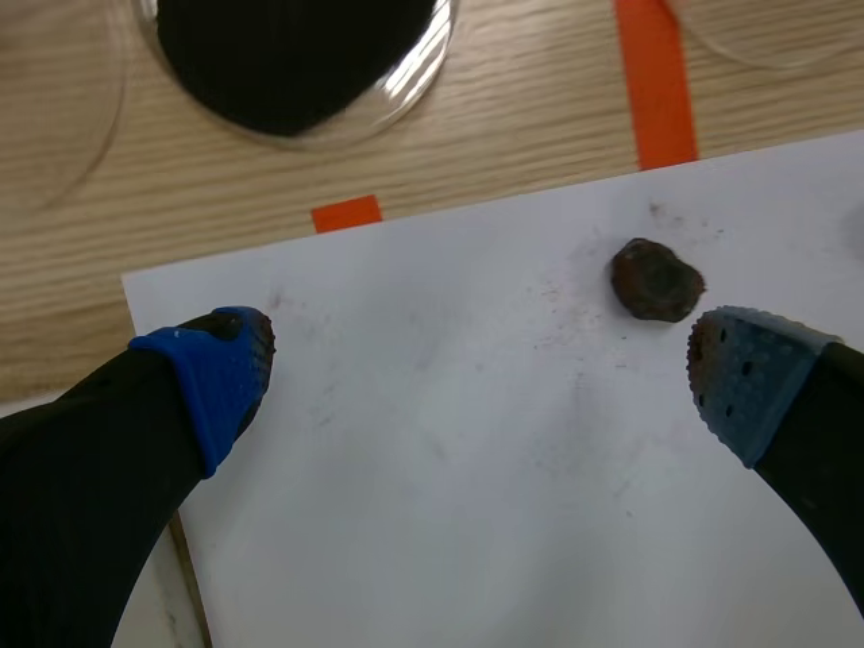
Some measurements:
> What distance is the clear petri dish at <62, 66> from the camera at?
approximately 146 mm
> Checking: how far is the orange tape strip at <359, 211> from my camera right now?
approximately 157 mm
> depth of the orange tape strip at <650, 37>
approximately 160 mm
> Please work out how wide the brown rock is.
approximately 26 mm
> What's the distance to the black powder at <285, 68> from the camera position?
approximately 148 mm
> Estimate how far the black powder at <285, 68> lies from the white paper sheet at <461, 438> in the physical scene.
approximately 120 mm
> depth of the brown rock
approximately 151 mm
